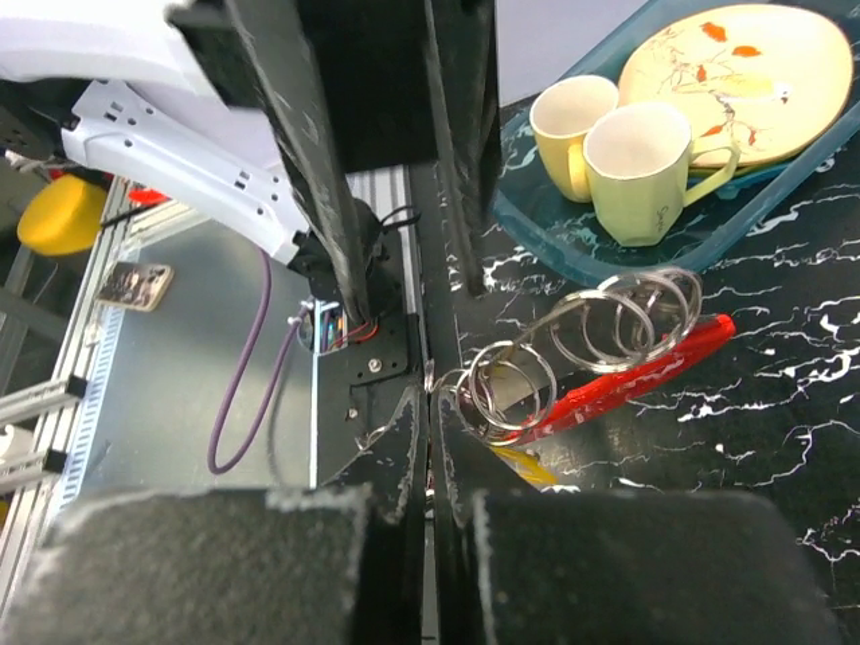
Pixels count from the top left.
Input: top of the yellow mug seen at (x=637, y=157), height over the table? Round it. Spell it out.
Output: twelve centimetres
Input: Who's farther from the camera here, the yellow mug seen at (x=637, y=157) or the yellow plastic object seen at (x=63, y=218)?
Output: the yellow plastic object
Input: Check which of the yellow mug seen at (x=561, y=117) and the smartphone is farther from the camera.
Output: the smartphone
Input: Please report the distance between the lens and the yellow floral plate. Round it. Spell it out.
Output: forty-nine centimetres
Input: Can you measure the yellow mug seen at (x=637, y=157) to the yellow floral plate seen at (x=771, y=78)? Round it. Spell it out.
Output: twenty centimetres
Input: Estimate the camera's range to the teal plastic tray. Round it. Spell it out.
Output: fifty-four centimetres
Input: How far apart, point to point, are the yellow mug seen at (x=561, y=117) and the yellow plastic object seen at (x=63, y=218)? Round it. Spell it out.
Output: two hundred twenty-three centimetres
